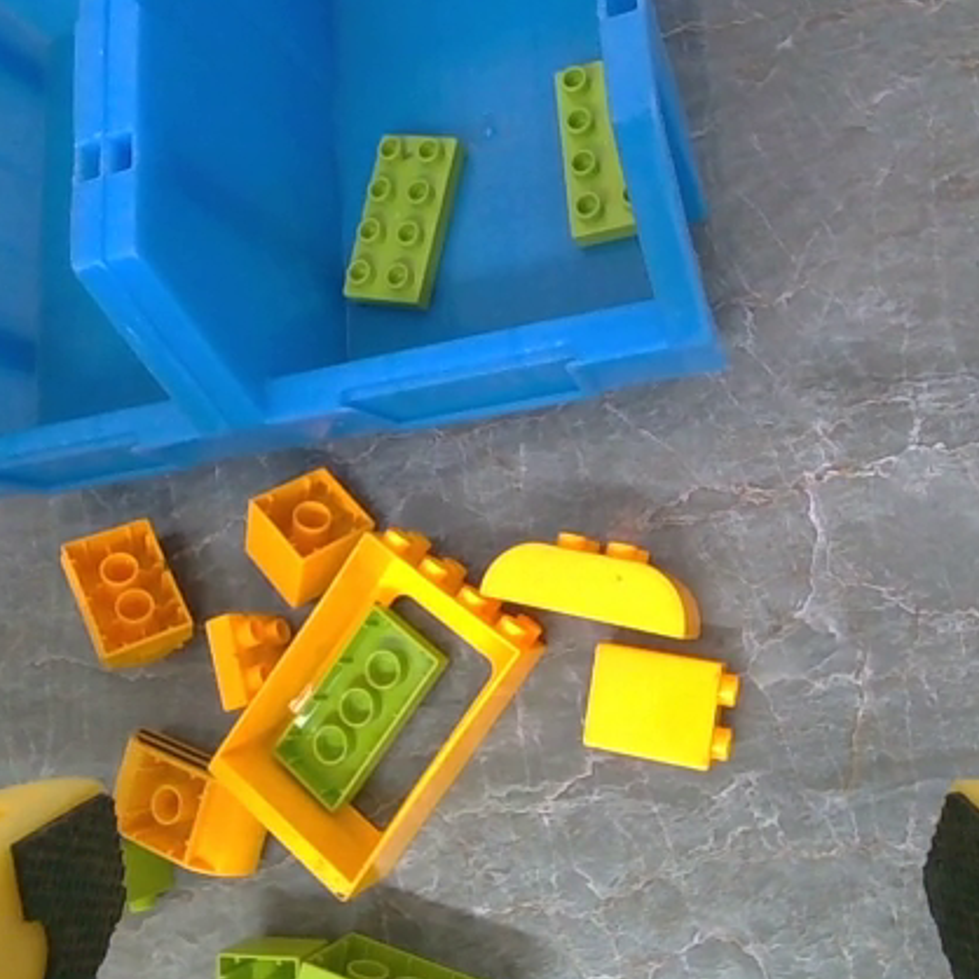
the blue bin at column 179, row 87 left or right of hand - left
left/right shift for the green lego at column 413, row 186 - 3.9 cm left
in-plane offset from the tool axis to the orange frame brick at column 352, row 853 - 5.4 cm left, 16.5 cm down
range to the green brick at column 382, row 673 - 31.2 cm
the green brick at column 382, row 673 left/right of gripper - left
the green lego at column 413, row 186 depth along approach from fingertips - 27.4 cm
